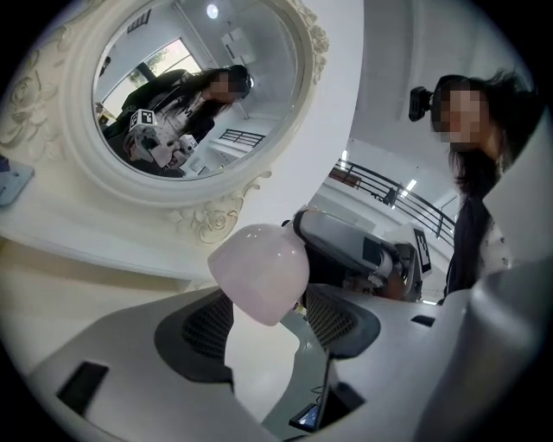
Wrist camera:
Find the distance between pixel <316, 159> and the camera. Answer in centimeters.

65.7 cm

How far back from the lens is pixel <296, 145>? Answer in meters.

0.447 m

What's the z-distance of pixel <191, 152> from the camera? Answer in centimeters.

24.9 cm

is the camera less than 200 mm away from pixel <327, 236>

Yes

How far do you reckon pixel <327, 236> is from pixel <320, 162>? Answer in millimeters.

770 mm

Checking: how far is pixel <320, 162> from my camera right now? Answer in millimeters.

741 mm

